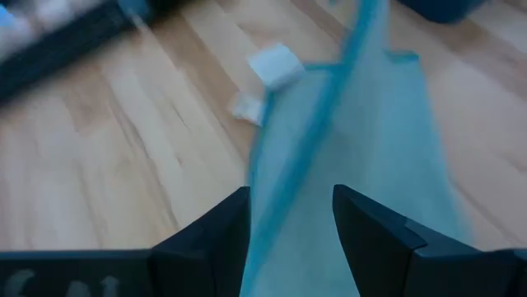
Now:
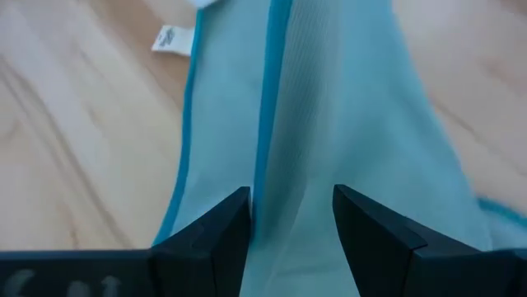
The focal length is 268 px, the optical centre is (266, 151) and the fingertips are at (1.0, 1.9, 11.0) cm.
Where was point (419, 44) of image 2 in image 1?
[449, 133]
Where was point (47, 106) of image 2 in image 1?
[147, 148]
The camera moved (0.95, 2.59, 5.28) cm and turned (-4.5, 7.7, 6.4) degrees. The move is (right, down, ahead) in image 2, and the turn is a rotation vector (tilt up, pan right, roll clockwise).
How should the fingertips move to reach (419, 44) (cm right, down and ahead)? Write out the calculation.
Same point in image 1: (449, 133)
Lens distortion: small
With the camera's turn undone = (449, 133) rotated by (4.5, -7.7, -6.4) degrees = (398, 97)
Parallax in y = 97 - 44 = 53 px
Pixels from centre = 97 - 151 = -54 px
Depth = (focal length · move down - pixels from centre · move ahead) / parallax = (268 · 2.59 - (-54) · 5.28) / 53 = (694.12 - (-285.12)) / 53 = 979.24 / 53 = 18.5 cm
Right of the camera ≈ 10.7 cm
Down from the camera ≈ -7.5 cm
From the fingertips = (right, down, depth) - fingertips = (10.7, -7.5, 18.5) - (1.0, 1.9, 11.0) = (9.7, -9.4, 7.5) cm
Between the fingers? no
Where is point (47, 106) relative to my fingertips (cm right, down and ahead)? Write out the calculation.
Same point in image 1: (147, 148)
Lens distortion: small
With the camera's turn undone = (147, 148) rotated by (4.5, -7.7, -6.4) degrees = (100, 142)
Parallax in x = 100 - 47 = 53 px
Pixels from centre = 100 - 266 = -166 px
Depth = (focal length · move right - pixels from centre · move ahead) / parallax = (268 · 0.95 - (-166) · 5.28) / 53 = (254.6 - (-876.48)) / 53 = 1131.08 / 53 = 21.3 cm
Right of the camera ≈ -17.7 cm
Down from the camera ≈ -3.6 cm
From the fingertips = (right, down, depth) - fingertips = (-17.7, -3.6, 21.3) - (1.0, 1.9, 11.0) = (-18.7, -5.5, 10.3) cm
Between the fingers? no
